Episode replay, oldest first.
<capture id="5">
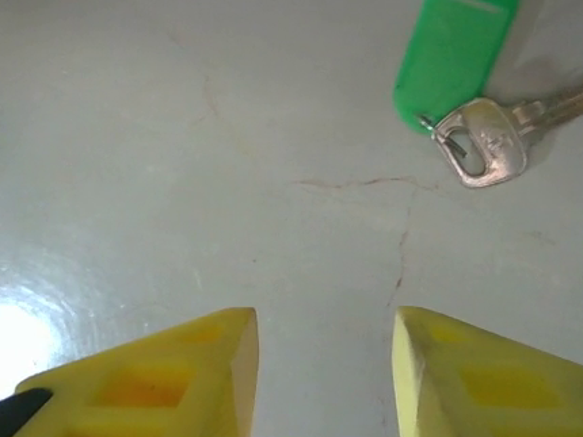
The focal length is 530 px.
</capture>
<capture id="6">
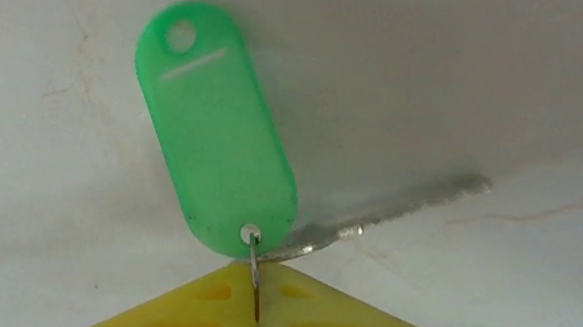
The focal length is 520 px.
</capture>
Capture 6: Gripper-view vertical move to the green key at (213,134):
up
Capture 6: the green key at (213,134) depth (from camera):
0.097 meters
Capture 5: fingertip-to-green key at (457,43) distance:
0.081 meters
